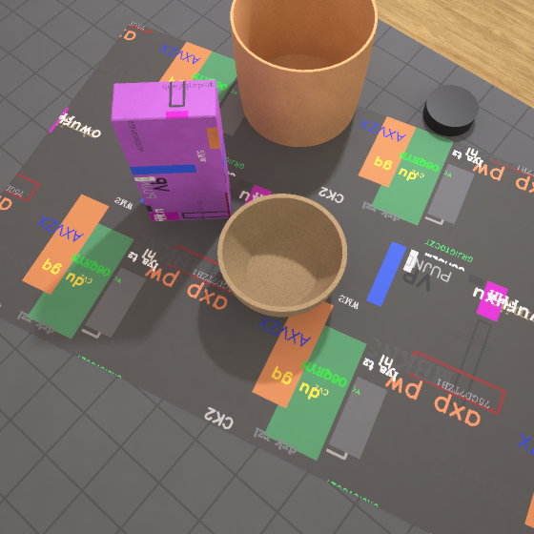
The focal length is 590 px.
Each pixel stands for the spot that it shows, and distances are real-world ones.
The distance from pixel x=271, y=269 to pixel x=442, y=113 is 21.6 cm.
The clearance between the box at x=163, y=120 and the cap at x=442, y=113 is 19.3 cm.
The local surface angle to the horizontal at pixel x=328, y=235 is 76°.
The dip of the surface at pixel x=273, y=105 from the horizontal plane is 88°.
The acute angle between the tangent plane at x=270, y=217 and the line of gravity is 21°.
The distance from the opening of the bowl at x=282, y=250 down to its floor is 4.5 cm.
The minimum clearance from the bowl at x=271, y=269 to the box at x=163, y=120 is 2.0 cm.
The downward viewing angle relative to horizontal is 67°.
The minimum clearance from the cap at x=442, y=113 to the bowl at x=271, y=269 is 15.6 cm.
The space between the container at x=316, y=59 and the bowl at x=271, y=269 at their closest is 7.6 cm.
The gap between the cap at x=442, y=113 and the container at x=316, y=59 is 6.2 cm.
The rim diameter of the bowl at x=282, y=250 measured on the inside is 9.1 cm.
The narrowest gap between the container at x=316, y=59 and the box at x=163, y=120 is 5.8 cm.
